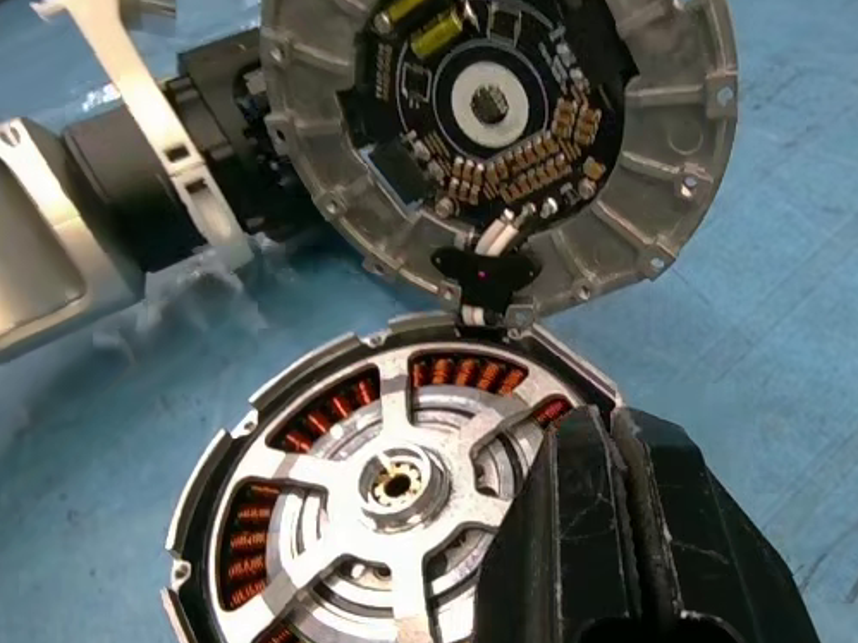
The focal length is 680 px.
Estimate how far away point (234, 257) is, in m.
0.204
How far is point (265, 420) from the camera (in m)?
0.148
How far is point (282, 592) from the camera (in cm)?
12.5
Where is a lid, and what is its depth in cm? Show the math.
Pixel: (508, 124)
Edges: (272, 134), (733, 134)
Apparent size = 733 − 272 = 461 px
Actual size ≈ 8.9 cm
Distance = focal length × actual size ÷ apparent size = 680 × 8.9 ÷ 461 = 13.1 cm
